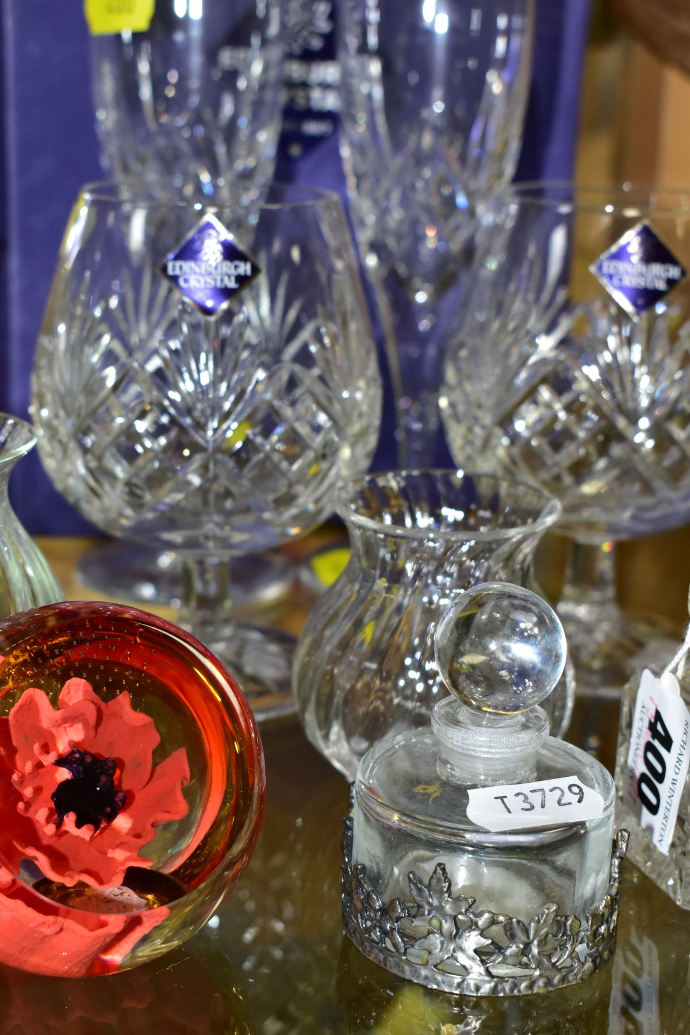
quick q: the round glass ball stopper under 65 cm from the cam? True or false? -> True.
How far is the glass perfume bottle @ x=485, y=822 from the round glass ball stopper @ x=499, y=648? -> Around 3.6 cm.
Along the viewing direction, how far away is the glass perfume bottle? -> Around 42.3 cm.
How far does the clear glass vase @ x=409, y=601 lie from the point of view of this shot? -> Around 49.2 cm.
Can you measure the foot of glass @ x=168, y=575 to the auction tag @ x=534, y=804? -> Around 28.6 cm.
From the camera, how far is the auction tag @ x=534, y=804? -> Around 42.7 cm.
